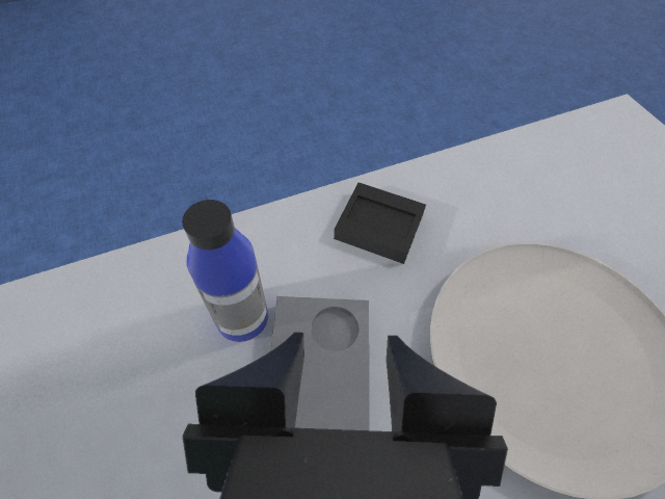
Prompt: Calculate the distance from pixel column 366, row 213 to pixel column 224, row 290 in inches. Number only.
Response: 7.4

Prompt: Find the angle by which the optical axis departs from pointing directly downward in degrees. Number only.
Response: 33

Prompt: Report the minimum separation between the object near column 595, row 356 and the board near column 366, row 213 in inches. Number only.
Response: 1.7

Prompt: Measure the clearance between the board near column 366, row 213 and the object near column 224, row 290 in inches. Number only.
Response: 3.8

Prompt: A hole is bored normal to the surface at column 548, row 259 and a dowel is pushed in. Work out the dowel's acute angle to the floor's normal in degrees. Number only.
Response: 23

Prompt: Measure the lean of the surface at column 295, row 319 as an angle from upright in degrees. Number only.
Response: 90

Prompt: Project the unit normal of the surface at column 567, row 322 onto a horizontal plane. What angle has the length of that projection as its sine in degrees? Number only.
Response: 0

